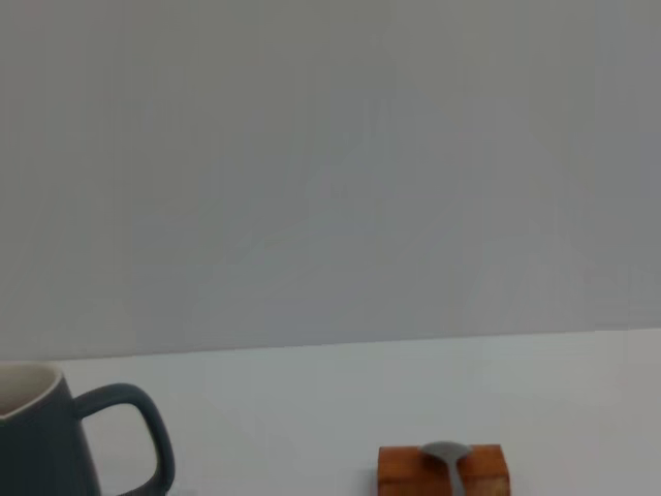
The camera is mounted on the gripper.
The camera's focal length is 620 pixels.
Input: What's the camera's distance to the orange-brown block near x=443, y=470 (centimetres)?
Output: ~30.2 cm.
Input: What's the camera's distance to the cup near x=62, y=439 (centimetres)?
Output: ~24.3 cm.
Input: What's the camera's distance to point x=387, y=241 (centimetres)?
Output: ~50.3 cm.
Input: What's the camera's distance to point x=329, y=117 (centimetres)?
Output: ~47.7 cm.
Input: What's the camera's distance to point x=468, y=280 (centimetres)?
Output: ~51.0 cm.
